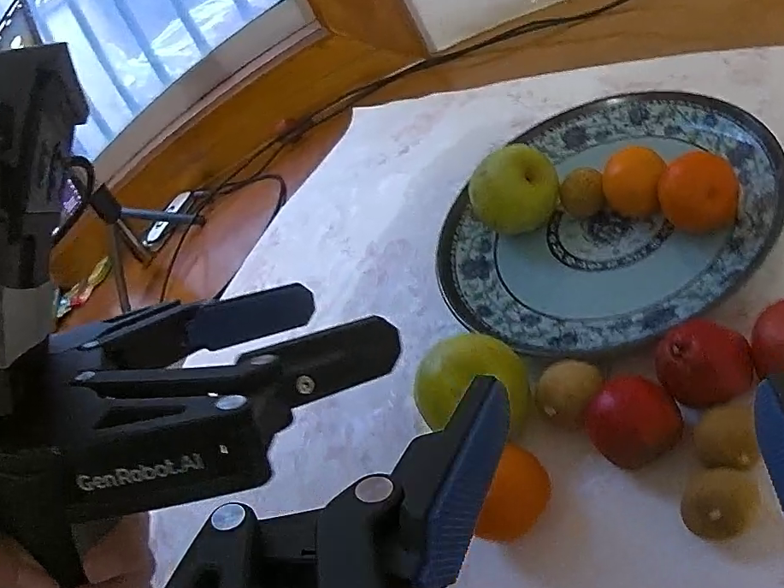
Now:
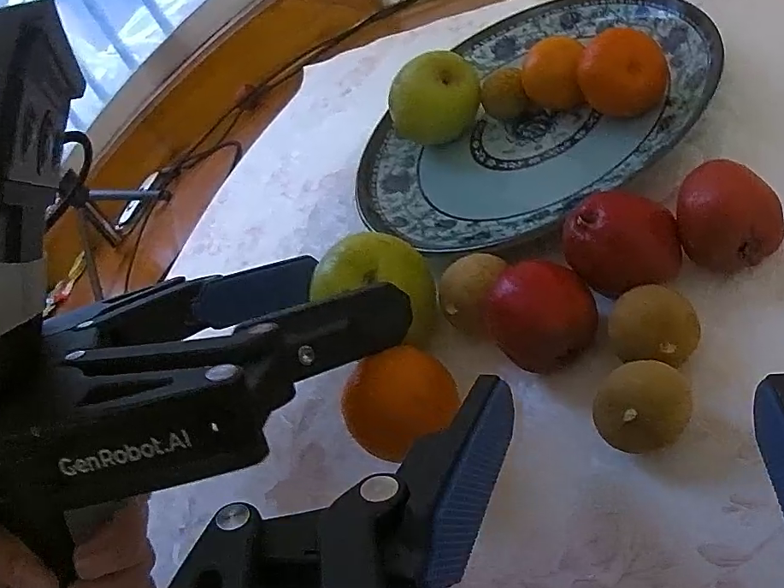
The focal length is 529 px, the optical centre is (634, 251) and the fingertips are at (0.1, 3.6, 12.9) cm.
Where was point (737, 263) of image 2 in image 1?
out of view
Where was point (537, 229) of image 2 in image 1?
[628, 343]
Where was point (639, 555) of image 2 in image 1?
out of view
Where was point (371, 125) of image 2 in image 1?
[443, 200]
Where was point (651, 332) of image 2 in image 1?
[731, 447]
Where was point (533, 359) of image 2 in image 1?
[629, 461]
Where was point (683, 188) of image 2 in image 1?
[759, 321]
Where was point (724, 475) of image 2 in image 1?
[780, 555]
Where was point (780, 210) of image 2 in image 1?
out of view
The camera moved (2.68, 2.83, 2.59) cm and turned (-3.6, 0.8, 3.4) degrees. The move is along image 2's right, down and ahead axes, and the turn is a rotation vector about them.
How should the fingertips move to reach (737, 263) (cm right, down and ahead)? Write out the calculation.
Same point in image 1: out of view, so can't triangulate
Depth by eye ≈ 14.6 cm
Right of the camera = (x − centre x) × depth / focal length = (737 − 634) × 14.6 / 529 = 2.8 cm
Down from the camera = (y − centre y) × depth / focal length = (263 − 251) × 14.6 / 529 = 0.3 cm
From the fingertips = (right, down, depth) − fingertips = (2.8, 0.3, 14.6) − (0.1, 3.6, 12.9) = (2.7, -3.3, 1.7) cm
Between the fingers? no
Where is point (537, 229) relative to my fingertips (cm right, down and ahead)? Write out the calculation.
Same point in image 1: (628, 343)
Lens distortion: small
Corrected for the turn = (628, 343) rotated by (3.6, -0.8, -3.4) degrees = (625, 310)
Parallax in x = 625 − 537 = 88 px
Pixels from centre = 625 − 634 = -9 px
Depth = (focal length × move right − pixels from centre × move ahead) / parallax = (529 × 2.68 − (-9) × 2.59) / 88 = (1417.72 − (-23.31)) / 88 = 1441.03 / 88 = 16.4 cm
Right of the camera = (x − centre x) × depth / focal length = (537 − 634) × 16.4 / 529 = -3.0 cm
Down from the camera = (y − centre y) × depth / focal length = (229 − 251) × 16.4 / 529 = -0.7 cm
From the fingertips = (right, down, depth) − fingertips = (-3.0, -0.7, 16.4) − (0.1, 3.6, 12.9) = (-3.1, -4.3, 3.5) cm
Between the fingers? no
